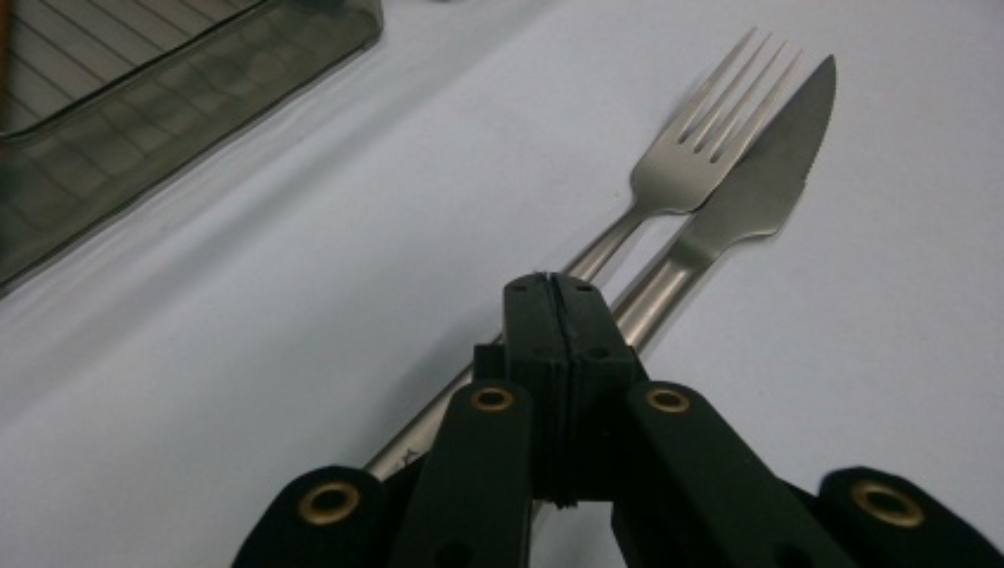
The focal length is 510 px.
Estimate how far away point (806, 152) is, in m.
0.164
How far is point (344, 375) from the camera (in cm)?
12.0
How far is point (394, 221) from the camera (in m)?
0.142
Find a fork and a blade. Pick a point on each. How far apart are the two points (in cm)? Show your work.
Fork: pixel (687, 159), depth ≈ 15.9 cm
Blade: pixel (747, 207), depth ≈ 14.9 cm
Difference in the image plane ≈ 2.1 cm
Depth difference = 15.9 − 14.9 = 1.0 cm
Straight-line distance = √(difference in the image plane² + depth difference²) = √(2.1² + 1.0²) = 2.3 cm
